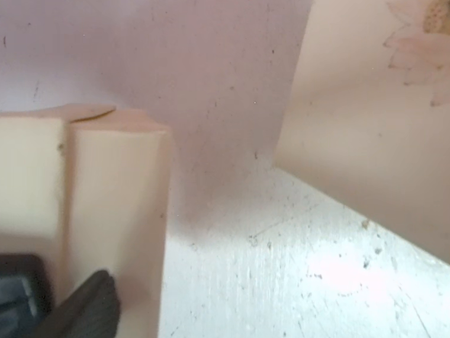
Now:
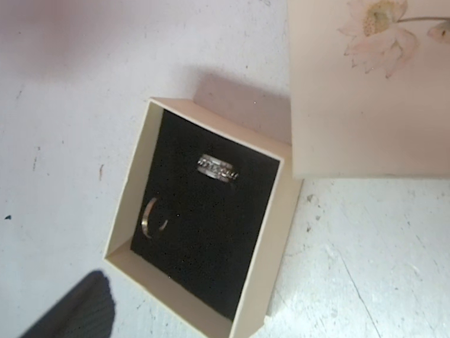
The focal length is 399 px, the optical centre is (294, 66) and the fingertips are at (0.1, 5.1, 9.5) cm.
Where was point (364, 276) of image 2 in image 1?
[446, 334]
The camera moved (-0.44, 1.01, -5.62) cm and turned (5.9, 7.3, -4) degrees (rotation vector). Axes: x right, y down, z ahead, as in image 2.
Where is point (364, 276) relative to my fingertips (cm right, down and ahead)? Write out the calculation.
In image 1: (446, 334)
Lens distortion: small
Corrected for the turn = (446, 334) rotated by (-5.9, -7.3, 4) degrees = (379, 395)
Shift in y = 395 - 276 = 119 px
Pixels from centre = 395 - 66 = 329 px
Depth = (focal length * move down - pixels from centre * move ahead) / shift = (399 * 1.01 - 329 * (-5.62)) / 119 = (402.99 - (-1848.98)) / 119 = 2251.97 / 119 = 18.9 cm
Right of the camera ≈ 3.4 cm
Down from the camera ≈ 9.3 cm
From the fingertips = (right, down, depth) - fingertips = (3.4, 9.3, 18.9) - (0.1, 5.1, 9.5) = (3.3, 4.2, 9.4) cm
Between the fingers? no
